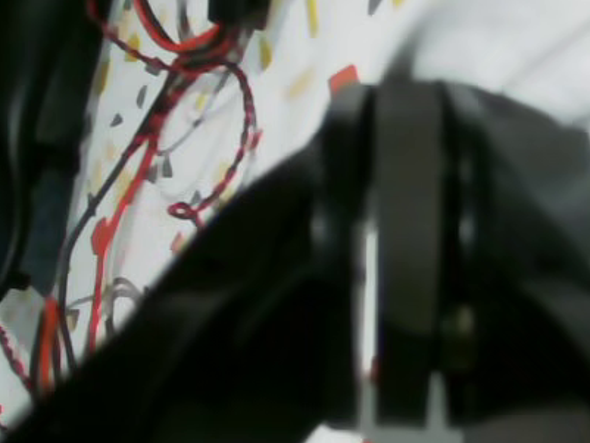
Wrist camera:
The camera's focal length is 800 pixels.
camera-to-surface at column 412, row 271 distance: 90 millimeters
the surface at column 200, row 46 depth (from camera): 221 millimeters
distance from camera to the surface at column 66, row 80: 301 millimeters
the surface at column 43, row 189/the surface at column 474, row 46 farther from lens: the surface at column 43, row 189
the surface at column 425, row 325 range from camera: 89 millimeters
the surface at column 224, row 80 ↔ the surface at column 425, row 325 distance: 152 millimeters
